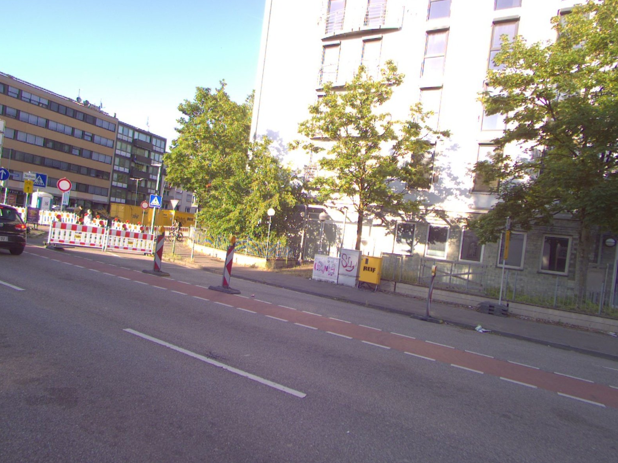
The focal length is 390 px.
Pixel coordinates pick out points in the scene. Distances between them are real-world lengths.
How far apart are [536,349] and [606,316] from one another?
4952 mm

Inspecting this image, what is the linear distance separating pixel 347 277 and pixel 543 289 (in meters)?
8.91

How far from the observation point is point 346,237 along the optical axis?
842 inches

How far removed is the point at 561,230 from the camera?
17114 mm

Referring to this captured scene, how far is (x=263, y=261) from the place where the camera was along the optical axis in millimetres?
17760

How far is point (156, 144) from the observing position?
254ft

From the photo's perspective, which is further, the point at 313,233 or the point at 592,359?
the point at 313,233

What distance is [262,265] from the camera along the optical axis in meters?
17.5

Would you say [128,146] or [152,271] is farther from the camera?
[128,146]

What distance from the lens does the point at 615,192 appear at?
10.5 meters

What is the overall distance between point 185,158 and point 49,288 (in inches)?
554

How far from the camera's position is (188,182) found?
27.3m

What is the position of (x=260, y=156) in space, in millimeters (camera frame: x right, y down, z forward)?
(-2667, -3910, 21021)

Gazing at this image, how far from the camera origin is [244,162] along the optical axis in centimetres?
2034

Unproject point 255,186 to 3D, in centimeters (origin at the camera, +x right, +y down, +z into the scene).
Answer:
(-255, -206, 1839)

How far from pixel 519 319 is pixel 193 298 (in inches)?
384

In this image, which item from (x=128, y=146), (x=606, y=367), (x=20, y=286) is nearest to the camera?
(x=20, y=286)

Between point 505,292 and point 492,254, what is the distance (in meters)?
3.03

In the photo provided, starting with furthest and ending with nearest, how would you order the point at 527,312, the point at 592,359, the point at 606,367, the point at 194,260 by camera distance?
the point at 194,260 > the point at 527,312 > the point at 592,359 > the point at 606,367

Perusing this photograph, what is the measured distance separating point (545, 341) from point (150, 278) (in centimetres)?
1050

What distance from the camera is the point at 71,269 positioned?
10431mm

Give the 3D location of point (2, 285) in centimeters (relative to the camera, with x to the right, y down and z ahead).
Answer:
(-573, 98, 696)

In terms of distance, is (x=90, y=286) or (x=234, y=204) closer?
(x=90, y=286)
